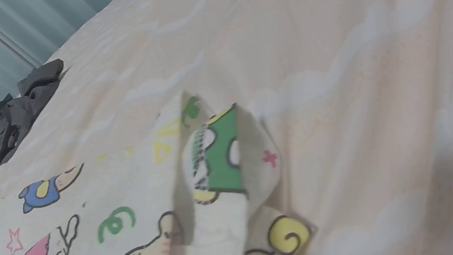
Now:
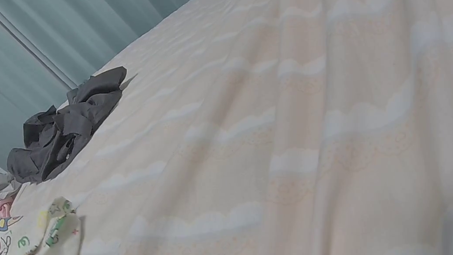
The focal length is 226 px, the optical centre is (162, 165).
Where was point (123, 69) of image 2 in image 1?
[60, 61]
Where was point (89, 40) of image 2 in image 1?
[50, 20]
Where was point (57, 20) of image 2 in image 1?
[18, 3]
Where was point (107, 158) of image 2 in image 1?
[32, 148]
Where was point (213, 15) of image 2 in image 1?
[137, 5]
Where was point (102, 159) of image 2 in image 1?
[30, 149]
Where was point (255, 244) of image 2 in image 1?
[57, 213]
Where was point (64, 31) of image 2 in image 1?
[26, 13]
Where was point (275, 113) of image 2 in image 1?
[96, 123]
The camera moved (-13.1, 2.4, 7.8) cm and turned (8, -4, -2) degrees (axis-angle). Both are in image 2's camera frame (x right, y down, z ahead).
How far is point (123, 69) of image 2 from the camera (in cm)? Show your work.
Match in image 1: (60, 61)
Lens distortion: too large to triangulate
Estimated depth ~ 52.4 cm
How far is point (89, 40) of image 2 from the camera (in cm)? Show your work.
Match in image 1: (50, 20)
Lens distortion: too large to triangulate
Estimated depth ~ 131.6 cm
